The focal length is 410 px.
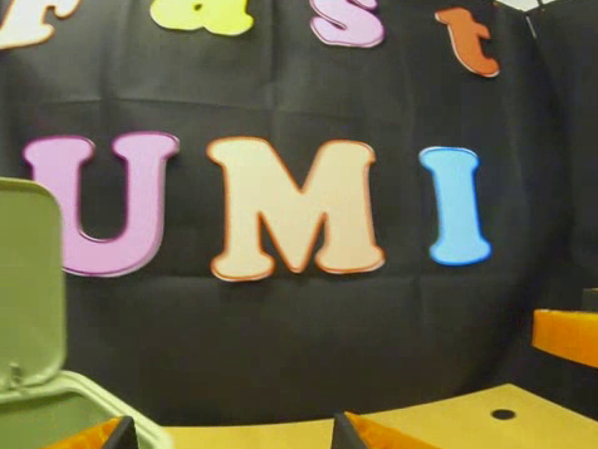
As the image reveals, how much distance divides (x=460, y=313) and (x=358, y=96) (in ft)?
1.856

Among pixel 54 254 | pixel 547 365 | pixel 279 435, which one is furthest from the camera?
pixel 547 365

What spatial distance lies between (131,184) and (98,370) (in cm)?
40.9

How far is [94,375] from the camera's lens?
0.633 meters

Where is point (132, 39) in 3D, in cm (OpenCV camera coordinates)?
(-33.3, -45.0, 70.0)

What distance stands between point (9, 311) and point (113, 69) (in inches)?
24.79

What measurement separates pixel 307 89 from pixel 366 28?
0.269 metres

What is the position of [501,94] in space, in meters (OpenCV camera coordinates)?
(0.529, -0.373, 0.876)

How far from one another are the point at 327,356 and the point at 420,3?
1021mm

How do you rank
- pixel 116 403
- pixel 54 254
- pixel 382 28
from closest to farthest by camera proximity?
pixel 116 403
pixel 54 254
pixel 382 28

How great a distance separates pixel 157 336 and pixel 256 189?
1.184 ft

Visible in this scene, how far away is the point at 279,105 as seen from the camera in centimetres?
76.2

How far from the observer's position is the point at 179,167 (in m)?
0.697

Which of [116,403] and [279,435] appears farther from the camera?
[279,435]

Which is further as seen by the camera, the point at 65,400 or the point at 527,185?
the point at 527,185

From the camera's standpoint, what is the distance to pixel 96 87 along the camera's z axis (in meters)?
0.670

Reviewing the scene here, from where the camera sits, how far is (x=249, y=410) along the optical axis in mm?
704

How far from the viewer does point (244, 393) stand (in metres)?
0.703

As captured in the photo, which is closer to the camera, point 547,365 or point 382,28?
point 547,365

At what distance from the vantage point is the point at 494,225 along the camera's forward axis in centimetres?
81.7

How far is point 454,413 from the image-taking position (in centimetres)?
68.1

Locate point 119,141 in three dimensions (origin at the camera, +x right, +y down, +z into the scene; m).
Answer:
(-0.328, -0.180, 0.671)

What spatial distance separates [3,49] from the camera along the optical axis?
61.4 centimetres
